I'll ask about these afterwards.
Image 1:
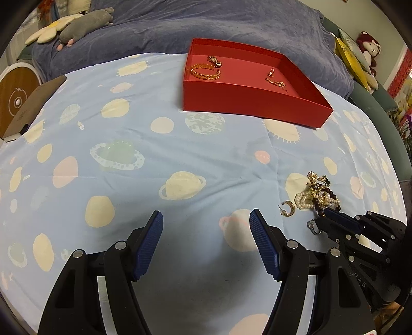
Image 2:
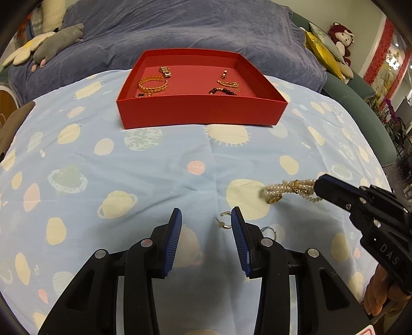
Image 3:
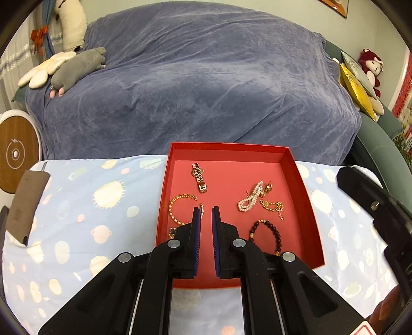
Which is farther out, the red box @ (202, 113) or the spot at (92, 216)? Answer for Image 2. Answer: red box @ (202, 113)
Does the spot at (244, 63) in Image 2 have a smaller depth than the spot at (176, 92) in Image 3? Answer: Yes
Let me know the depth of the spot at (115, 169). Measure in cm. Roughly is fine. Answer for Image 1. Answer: 15
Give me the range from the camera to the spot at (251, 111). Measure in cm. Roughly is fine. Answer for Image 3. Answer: 66
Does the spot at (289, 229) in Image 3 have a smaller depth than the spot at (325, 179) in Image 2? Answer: No
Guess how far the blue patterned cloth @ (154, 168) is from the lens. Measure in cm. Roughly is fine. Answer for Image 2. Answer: 17
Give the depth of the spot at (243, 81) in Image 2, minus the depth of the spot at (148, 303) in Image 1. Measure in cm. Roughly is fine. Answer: 22
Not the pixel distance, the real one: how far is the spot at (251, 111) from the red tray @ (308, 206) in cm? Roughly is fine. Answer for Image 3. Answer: 55
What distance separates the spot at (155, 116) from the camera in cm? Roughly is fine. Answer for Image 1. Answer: 19
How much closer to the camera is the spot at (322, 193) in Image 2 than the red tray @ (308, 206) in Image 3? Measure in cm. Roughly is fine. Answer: 11
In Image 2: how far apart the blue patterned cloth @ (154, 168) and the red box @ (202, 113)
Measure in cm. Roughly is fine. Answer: 10
